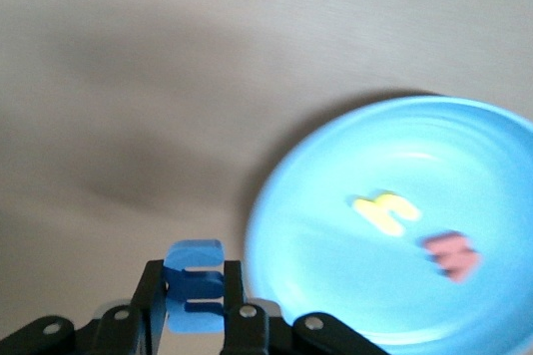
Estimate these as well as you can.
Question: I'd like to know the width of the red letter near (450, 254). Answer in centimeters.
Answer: 2.4

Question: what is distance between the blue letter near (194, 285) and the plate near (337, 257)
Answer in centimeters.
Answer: 14.2

